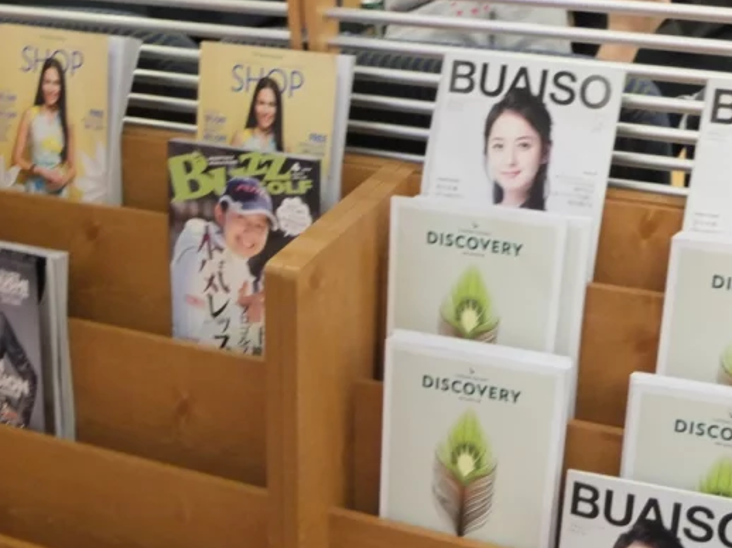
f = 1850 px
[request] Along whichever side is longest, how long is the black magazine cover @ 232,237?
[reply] 0.26 m
